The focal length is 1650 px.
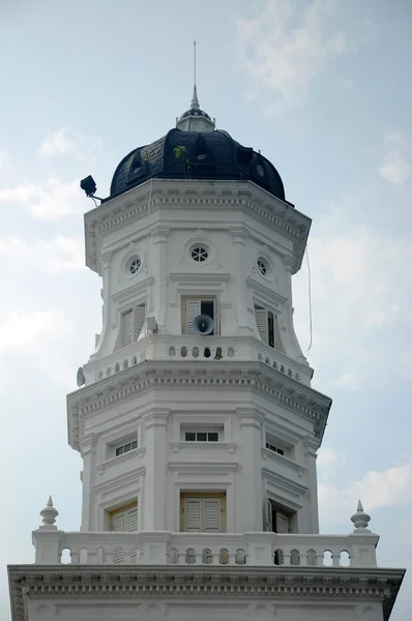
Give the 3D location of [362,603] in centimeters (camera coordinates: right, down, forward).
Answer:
(373, 698, 3931)

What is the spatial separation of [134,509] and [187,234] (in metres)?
8.46

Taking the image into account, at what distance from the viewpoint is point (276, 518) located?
4275cm

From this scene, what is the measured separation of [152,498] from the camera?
136 ft

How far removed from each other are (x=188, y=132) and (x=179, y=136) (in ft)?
1.27

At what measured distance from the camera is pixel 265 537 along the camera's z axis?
39.8m

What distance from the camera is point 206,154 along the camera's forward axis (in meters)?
47.8

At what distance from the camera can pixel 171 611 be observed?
3878cm

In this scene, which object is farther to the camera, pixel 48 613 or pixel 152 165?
pixel 152 165

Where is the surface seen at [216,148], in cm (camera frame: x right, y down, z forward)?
(32, -472, 4816)

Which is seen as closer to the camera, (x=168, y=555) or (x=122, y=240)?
(x=168, y=555)

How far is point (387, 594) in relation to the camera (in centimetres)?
3947

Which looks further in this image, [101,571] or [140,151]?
[140,151]

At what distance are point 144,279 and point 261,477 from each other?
7119 mm

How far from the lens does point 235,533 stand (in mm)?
40656

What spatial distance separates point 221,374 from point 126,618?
7.72 metres

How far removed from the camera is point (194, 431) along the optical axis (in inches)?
1704

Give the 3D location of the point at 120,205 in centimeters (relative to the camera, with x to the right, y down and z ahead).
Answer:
(-245, -301, 4741)

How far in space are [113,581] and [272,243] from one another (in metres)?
12.6

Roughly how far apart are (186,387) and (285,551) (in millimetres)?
5758

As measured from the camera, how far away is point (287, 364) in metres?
45.2
